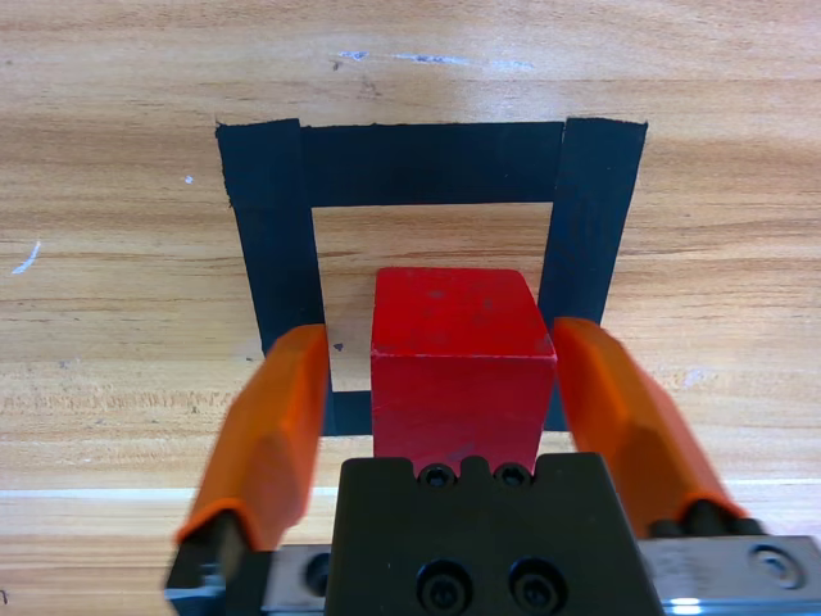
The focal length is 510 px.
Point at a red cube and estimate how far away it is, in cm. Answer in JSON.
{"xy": [462, 372], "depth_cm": 10.5}
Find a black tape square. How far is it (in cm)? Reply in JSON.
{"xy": [430, 166], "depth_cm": 12.4}
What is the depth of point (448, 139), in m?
0.121
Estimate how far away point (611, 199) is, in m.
0.129
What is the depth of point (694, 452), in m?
0.092
